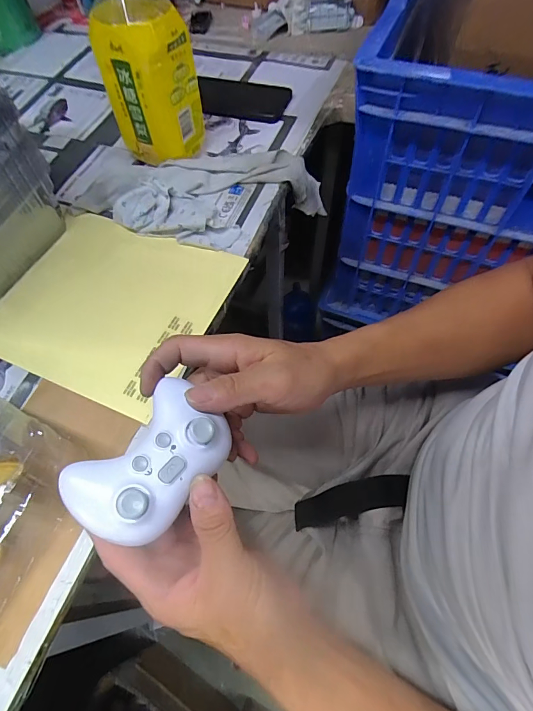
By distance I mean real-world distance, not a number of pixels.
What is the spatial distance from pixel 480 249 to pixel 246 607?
1.888 feet

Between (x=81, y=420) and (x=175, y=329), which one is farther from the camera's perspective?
(x=175, y=329)

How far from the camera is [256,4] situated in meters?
0.757

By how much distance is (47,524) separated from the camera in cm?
28.6

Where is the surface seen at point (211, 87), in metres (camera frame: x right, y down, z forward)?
(-0.086, -0.397, 0.611)

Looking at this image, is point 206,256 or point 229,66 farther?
point 229,66

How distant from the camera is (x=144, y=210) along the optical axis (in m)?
0.451

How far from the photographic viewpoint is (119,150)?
54.5 cm

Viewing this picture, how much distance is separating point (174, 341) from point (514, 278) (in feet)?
1.006

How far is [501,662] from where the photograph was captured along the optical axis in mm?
233

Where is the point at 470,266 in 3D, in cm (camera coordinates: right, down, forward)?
(31.2, -13.1, 61.6)

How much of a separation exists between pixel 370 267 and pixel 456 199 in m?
0.173

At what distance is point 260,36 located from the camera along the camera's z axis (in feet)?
2.295

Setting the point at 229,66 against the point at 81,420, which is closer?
the point at 81,420

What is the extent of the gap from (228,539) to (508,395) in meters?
0.223

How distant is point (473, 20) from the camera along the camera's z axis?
1.485 ft

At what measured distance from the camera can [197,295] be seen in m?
0.406

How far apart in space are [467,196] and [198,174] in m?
0.350

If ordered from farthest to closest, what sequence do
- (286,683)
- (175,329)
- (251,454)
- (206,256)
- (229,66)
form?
1. (229,66)
2. (206,256)
3. (175,329)
4. (251,454)
5. (286,683)

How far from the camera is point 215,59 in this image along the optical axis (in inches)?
26.88

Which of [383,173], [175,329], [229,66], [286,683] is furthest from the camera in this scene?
[229,66]

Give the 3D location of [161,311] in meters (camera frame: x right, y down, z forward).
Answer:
(-0.111, -0.043, 0.400)

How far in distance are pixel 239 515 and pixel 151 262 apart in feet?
1.033
